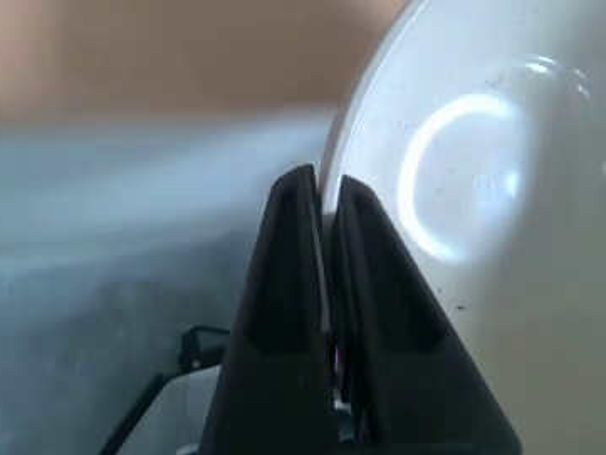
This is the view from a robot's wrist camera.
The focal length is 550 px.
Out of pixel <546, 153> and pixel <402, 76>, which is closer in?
Pixel <402, 76>.
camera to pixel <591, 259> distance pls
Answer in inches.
7.1 in.
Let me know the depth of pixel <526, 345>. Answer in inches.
6.9 in.
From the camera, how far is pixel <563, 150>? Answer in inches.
7.0 in.
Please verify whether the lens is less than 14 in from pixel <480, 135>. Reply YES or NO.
YES.
